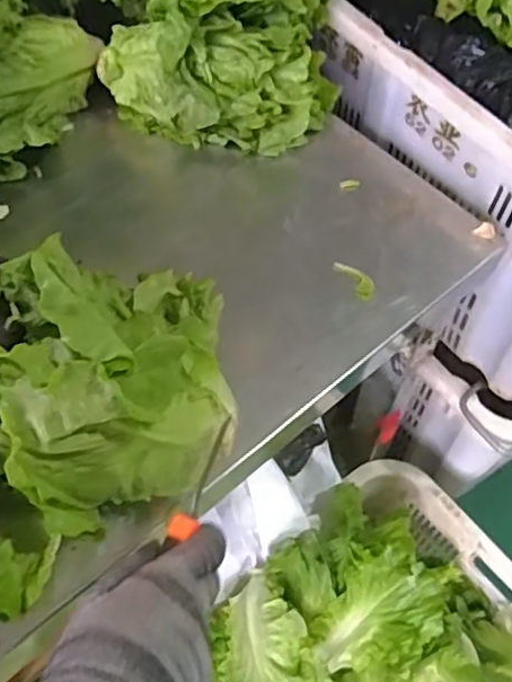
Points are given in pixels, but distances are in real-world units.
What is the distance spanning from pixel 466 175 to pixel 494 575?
0.559 meters

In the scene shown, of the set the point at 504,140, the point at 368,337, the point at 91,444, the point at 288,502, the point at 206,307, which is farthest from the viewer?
the point at 288,502

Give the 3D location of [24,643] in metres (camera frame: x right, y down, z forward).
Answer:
(-0.146, 0.190, 0.434)

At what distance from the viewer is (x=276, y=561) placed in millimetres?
703

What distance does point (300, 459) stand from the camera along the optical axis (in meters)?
0.771

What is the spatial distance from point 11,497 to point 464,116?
517mm

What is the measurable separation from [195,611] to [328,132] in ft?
1.648

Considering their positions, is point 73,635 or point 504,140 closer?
point 73,635

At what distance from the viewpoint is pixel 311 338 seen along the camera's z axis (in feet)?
1.826

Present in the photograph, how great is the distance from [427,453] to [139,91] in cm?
68.0

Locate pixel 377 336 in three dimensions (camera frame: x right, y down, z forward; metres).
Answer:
(0.100, -0.004, 0.555)

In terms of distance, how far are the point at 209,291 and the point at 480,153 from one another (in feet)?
1.057

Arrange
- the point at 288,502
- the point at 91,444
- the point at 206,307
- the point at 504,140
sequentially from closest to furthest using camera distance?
1. the point at 91,444
2. the point at 206,307
3. the point at 504,140
4. the point at 288,502

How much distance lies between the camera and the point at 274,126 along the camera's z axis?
66.0cm

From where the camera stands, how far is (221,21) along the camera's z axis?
63.1 cm

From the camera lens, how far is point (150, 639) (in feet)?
1.106

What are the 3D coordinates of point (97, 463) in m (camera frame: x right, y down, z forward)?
(-0.099, 0.077, 0.429)

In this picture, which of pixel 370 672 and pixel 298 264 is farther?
pixel 370 672

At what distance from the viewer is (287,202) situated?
0.632m

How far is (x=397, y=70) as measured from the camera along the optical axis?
0.676 meters

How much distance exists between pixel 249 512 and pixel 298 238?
292 mm

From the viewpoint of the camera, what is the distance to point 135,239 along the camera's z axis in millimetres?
613

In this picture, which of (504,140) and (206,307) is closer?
(206,307)
